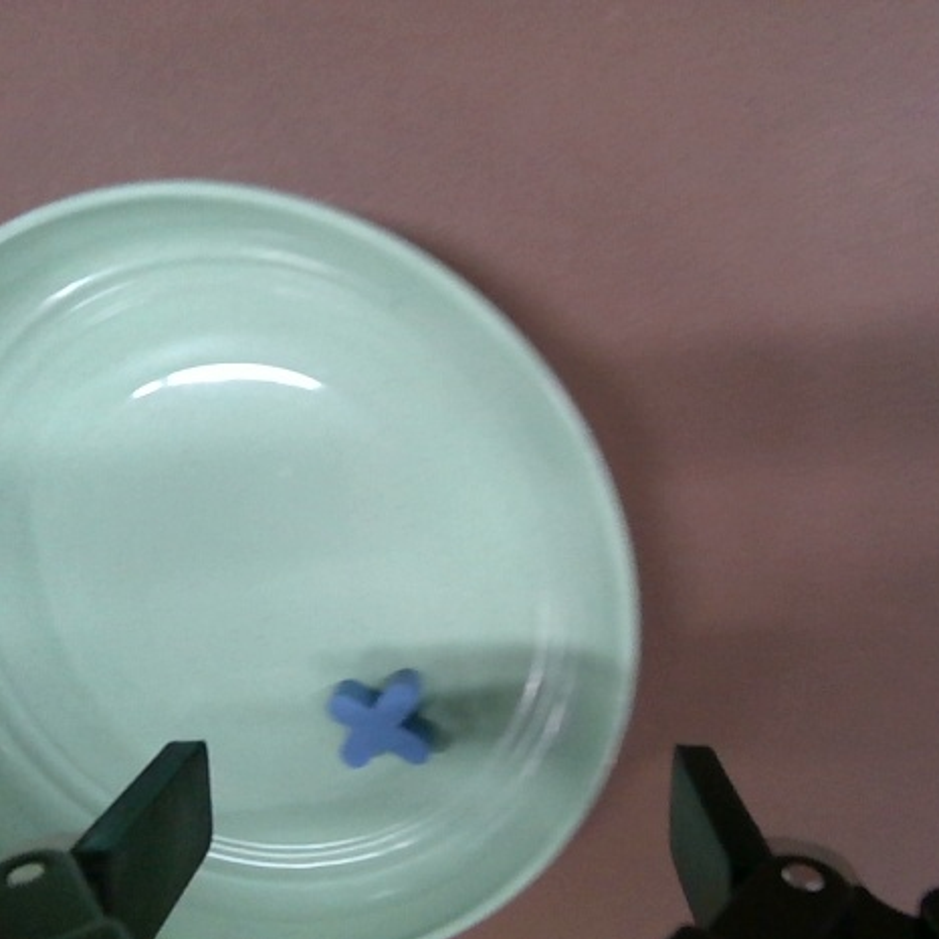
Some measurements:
lateral delta fingertips to the green plate located at (x=192, y=455) -> Should be 0.065 m left.
Is moving up or moving down in the wrist cam view what aims the gripper at the green plate located at (x=192, y=455)? -> That's a move up.
How far in front of the tool tip does the green plate located at (x=192, y=455) sit along the tool axis, ignoring sideways offset? -> Around 0.042 m to go.
